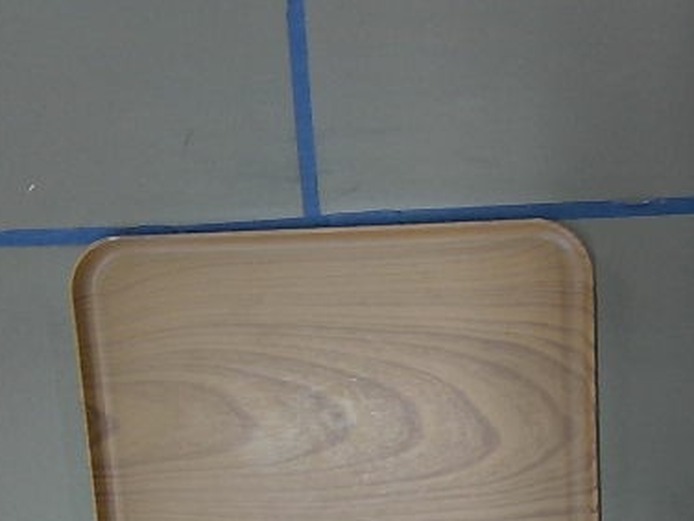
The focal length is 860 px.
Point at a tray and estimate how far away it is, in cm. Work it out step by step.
Position in the image: (327, 409)
Endpoints: (87, 421), (596, 401)
Apparent span = sqrt((596 - 87)^2 + (421 - 401)^2) = 509 px
Real span: about 31.3 cm
Depth = focal length * real span / apparent span = 860 * 31.3 / 509 = 52.9 cm
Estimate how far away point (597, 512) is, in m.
0.52
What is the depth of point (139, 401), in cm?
52.8
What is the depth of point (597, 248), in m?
0.50
